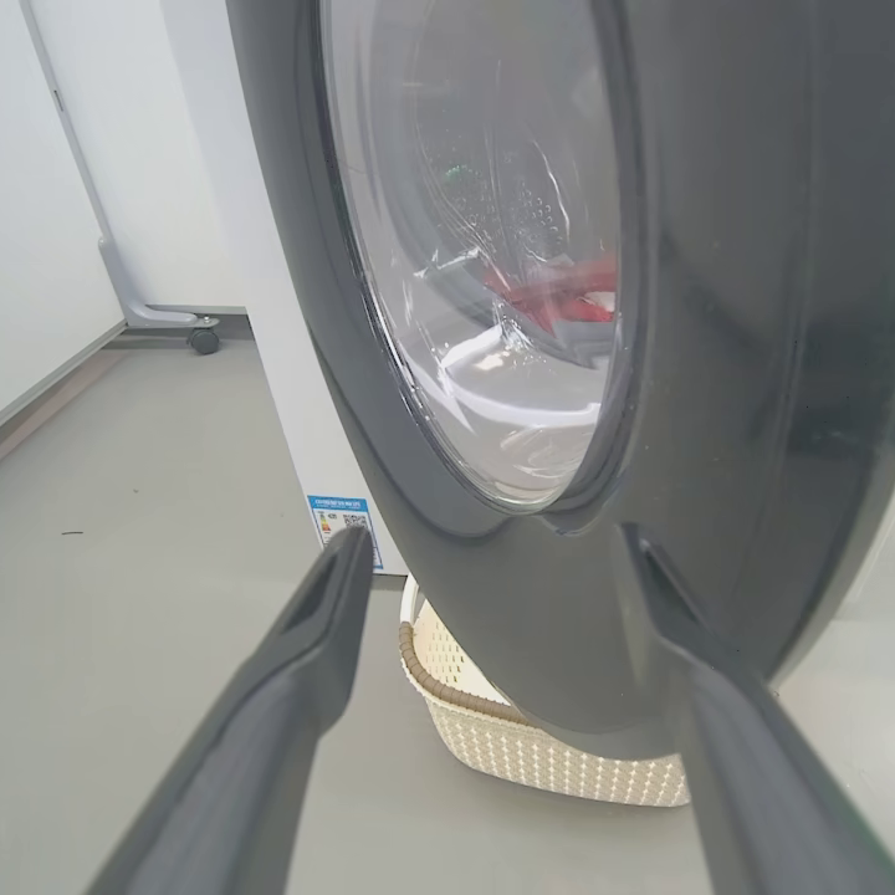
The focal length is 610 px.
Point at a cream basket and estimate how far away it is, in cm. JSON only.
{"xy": [501, 747], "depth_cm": 43.4}
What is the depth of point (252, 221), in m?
0.439
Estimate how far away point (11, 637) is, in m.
0.643
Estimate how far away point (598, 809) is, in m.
0.486
